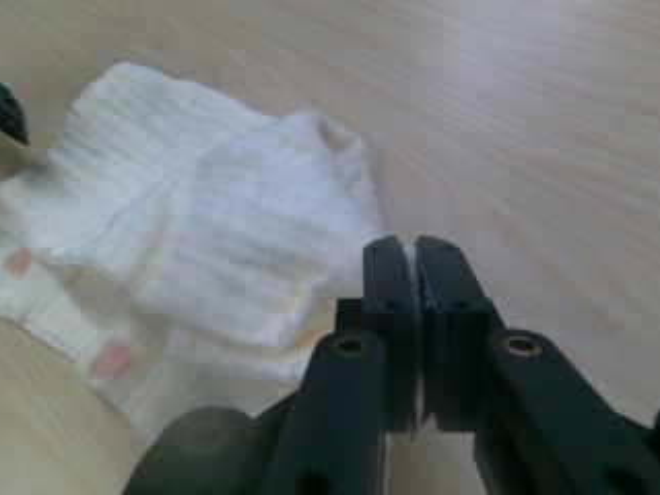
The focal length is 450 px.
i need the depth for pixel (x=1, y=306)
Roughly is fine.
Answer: Pixel (x=1, y=306) sits about 8 inches away.
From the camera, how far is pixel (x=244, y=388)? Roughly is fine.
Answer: Estimated at 6 inches.
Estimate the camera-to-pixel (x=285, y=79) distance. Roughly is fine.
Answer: I'd say 10 inches.
